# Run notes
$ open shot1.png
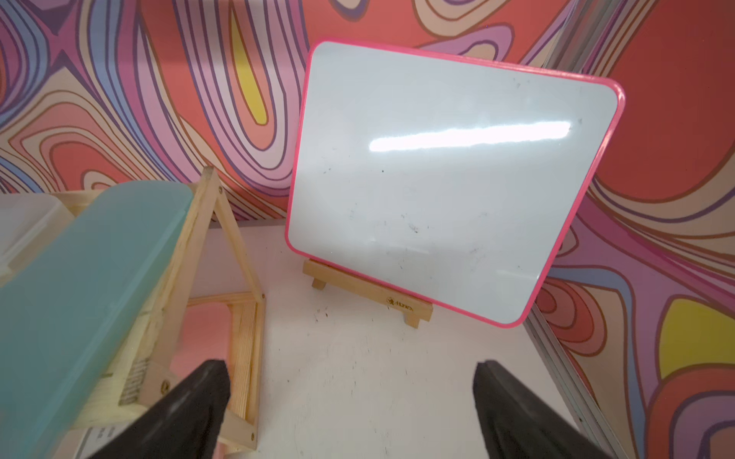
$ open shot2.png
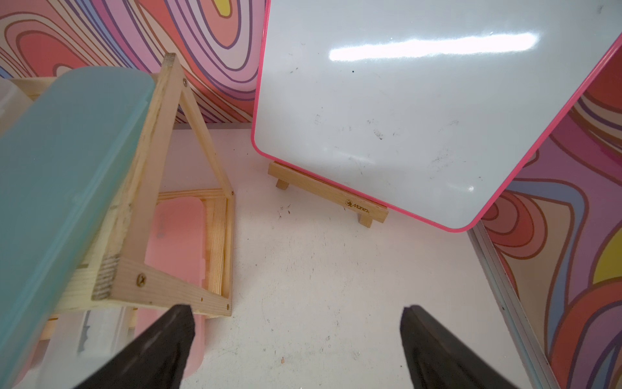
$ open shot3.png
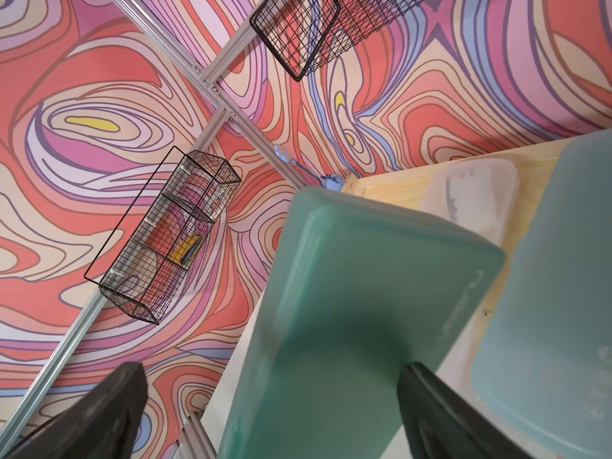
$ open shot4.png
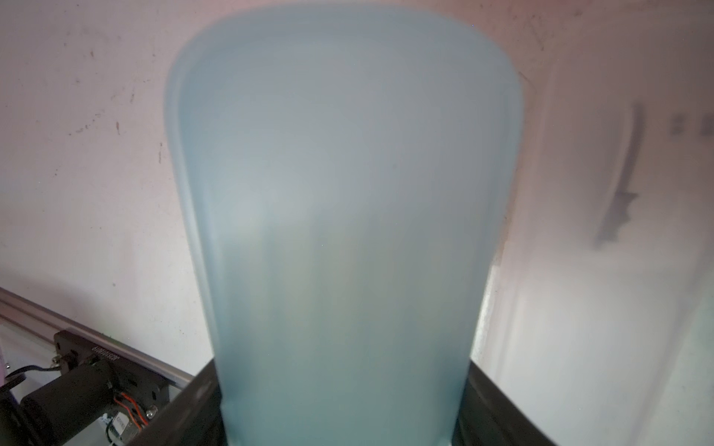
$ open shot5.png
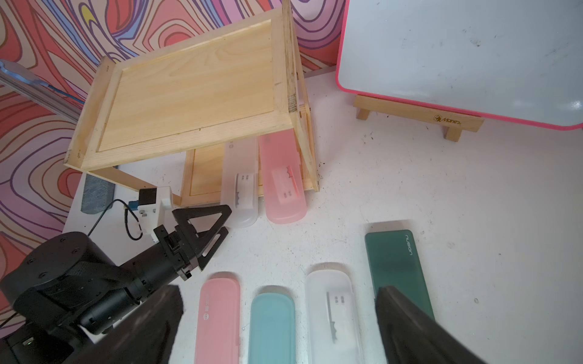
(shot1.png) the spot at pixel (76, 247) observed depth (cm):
16.9
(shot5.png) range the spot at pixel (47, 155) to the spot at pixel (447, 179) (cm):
98.3
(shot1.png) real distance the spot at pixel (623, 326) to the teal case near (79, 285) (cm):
52.2
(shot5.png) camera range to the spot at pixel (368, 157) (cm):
39.7
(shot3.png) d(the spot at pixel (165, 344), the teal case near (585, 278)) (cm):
76.1
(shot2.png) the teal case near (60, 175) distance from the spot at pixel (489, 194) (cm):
40.2
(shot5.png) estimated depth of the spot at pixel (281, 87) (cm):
22.8
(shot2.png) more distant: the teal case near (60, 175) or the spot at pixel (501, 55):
spot at pixel (501, 55)
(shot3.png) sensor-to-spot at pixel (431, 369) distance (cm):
10.0
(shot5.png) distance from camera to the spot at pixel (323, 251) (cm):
36.1
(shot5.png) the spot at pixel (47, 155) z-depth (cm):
58.0
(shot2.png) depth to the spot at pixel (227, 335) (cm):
28.7
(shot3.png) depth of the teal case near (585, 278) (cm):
19.3
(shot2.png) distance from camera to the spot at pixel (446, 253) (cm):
35.0
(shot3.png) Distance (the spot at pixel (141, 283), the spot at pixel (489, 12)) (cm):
78.3
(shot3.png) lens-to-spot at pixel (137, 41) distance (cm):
57.7
